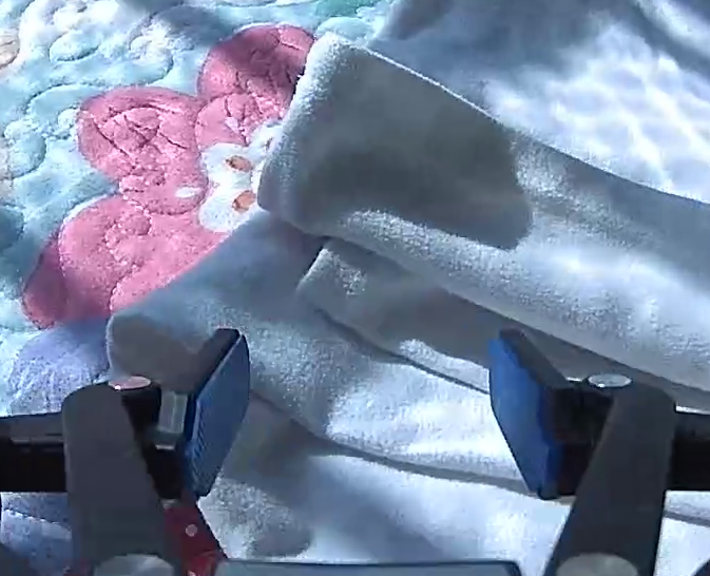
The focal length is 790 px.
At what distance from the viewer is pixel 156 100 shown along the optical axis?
294 millimetres

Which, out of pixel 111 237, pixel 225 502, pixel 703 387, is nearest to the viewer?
pixel 225 502

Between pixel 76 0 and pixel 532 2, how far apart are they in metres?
0.21

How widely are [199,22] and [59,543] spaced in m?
0.22

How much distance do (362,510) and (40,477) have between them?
11.8 centimetres

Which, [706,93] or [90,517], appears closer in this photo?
[90,517]

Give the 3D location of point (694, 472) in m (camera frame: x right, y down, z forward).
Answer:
(0.044, 0.026, 0.095)

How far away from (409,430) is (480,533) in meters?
0.04

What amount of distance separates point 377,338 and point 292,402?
0.04m

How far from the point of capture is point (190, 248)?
26.0 cm

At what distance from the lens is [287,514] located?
0.20 metres

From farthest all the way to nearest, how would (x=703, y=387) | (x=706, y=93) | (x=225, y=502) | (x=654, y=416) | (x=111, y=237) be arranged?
(x=706, y=93) > (x=111, y=237) > (x=703, y=387) > (x=225, y=502) > (x=654, y=416)

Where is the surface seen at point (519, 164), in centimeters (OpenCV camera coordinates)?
(5.0, -3.7, 23.2)

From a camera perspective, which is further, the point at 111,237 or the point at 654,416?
the point at 111,237

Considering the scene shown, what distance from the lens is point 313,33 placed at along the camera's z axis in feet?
1.05

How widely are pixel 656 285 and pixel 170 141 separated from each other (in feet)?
0.58

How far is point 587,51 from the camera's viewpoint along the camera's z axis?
308mm

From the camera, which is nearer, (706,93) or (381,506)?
(381,506)

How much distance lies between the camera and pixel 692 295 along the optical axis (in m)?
0.22

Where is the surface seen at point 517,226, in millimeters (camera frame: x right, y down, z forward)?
(48, -18, 230)

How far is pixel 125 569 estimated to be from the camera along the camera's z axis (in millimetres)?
67

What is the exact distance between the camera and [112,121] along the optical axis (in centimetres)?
28.8

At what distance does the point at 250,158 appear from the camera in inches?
11.08
